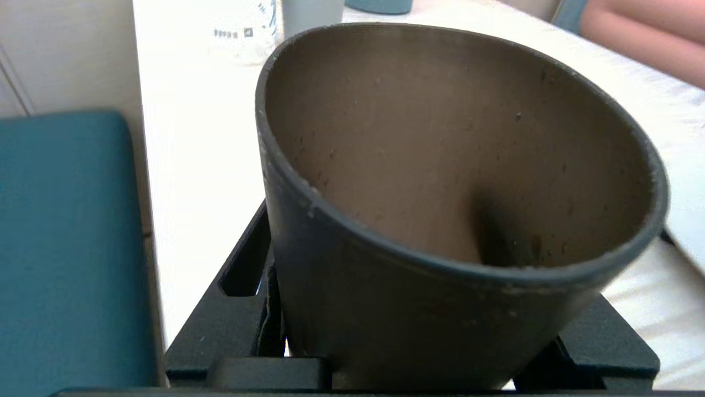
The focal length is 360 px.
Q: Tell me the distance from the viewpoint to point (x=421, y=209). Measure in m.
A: 0.123 m
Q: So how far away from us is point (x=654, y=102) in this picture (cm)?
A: 46.3 cm
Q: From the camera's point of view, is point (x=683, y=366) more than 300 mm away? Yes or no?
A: No
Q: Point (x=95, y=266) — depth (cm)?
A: 49.9 cm
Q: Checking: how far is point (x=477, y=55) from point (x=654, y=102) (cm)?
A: 51.4 cm
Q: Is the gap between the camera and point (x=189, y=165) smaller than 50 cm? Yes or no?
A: Yes
